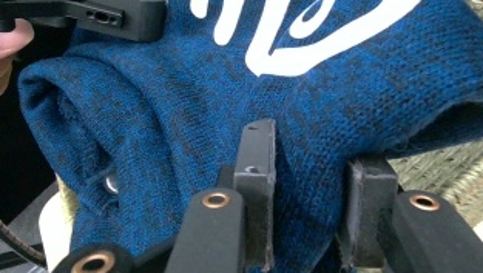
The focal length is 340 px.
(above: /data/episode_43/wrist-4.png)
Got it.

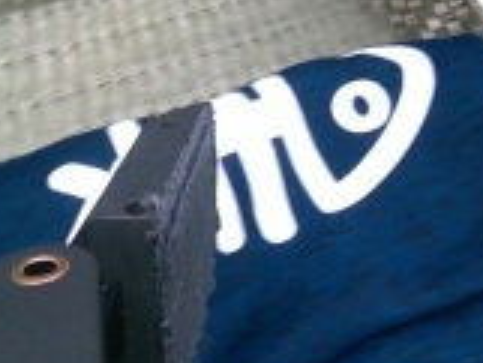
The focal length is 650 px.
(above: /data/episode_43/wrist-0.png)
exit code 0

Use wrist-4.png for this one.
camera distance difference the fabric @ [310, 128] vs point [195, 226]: 0.9 in
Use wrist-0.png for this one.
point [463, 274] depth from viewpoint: 8.7 in
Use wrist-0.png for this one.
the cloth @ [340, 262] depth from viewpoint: 8.8 in
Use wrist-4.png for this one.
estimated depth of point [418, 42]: 2.9 in
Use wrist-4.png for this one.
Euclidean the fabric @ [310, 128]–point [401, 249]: 1.3 in
